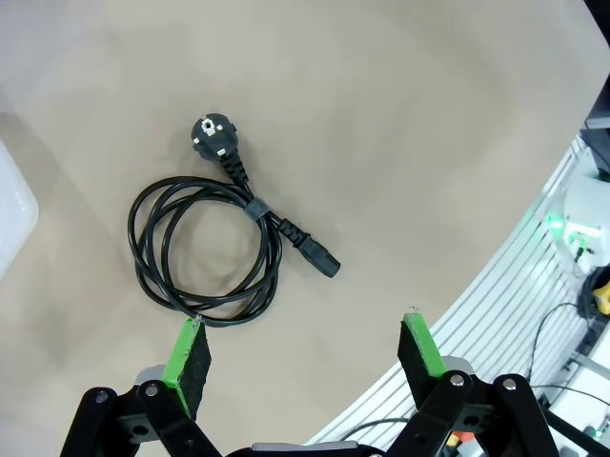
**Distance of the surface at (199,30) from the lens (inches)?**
10.3 in.

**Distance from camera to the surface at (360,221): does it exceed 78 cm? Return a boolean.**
False

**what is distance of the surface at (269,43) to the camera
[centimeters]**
Looks like 27.6 cm.

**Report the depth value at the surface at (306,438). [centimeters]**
It's about 33.6 cm away.

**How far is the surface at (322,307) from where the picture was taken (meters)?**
Its depth is about 0.319 m.

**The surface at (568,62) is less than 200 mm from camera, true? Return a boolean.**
False

